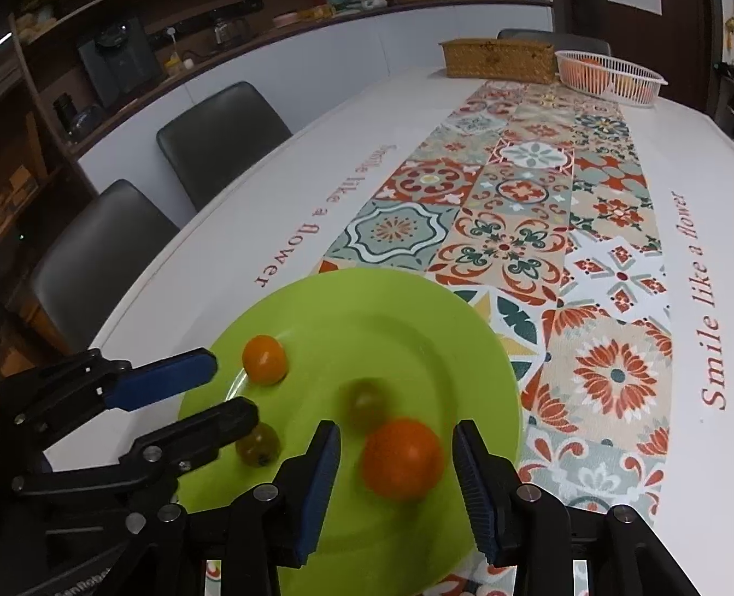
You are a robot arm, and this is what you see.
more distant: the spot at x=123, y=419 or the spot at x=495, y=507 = The spot at x=123, y=419.
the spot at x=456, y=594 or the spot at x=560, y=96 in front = The spot at x=456, y=594.
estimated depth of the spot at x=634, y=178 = 27.9 centimetres.
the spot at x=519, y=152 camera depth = 35.4 centimetres.
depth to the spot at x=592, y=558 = 4.9 centimetres.
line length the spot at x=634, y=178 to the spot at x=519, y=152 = 14.5 centimetres.
